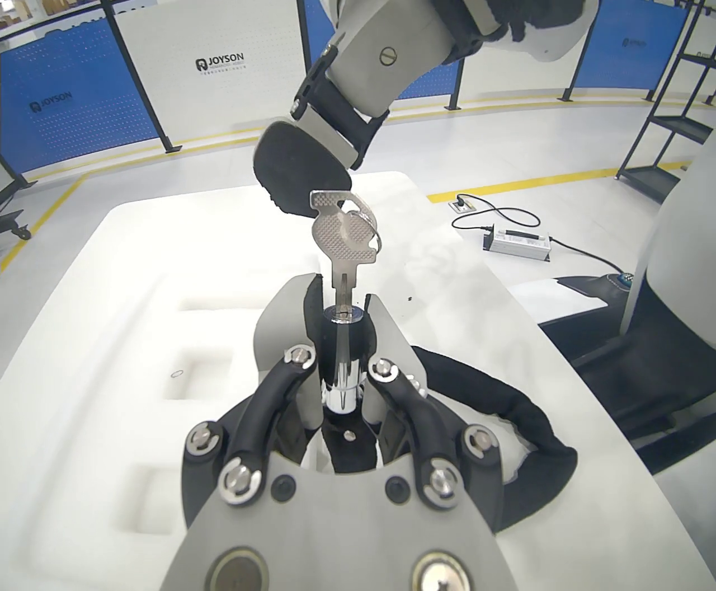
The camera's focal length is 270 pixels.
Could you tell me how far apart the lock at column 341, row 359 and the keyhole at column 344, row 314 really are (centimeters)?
1.8 centimeters

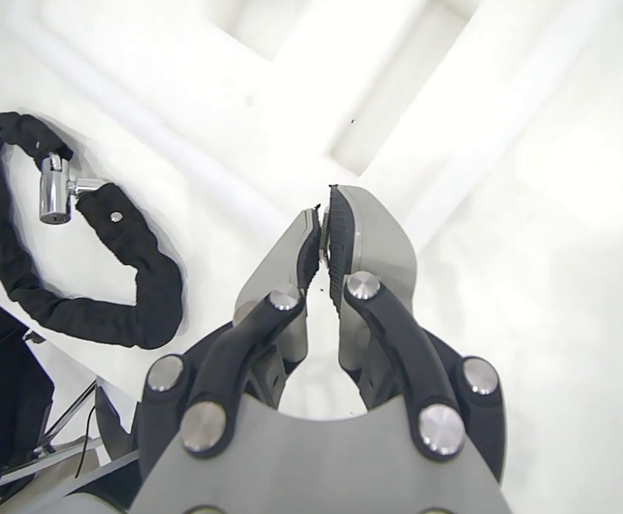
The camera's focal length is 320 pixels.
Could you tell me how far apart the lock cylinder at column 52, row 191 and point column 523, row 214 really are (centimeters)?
31.3 centimeters

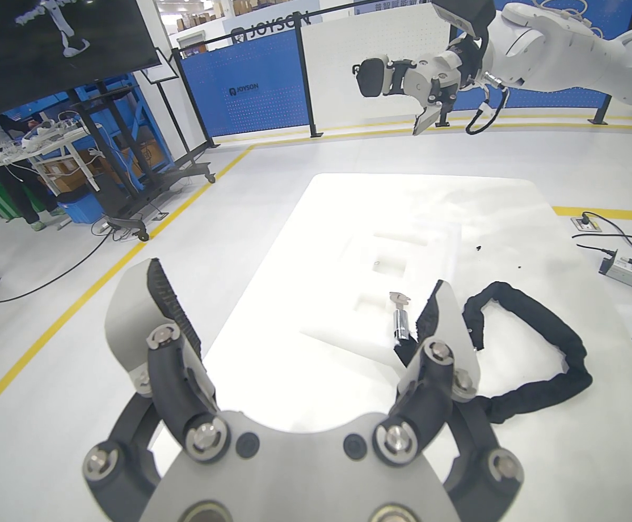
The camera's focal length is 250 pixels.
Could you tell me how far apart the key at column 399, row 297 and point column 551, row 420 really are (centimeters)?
21.8 centimeters

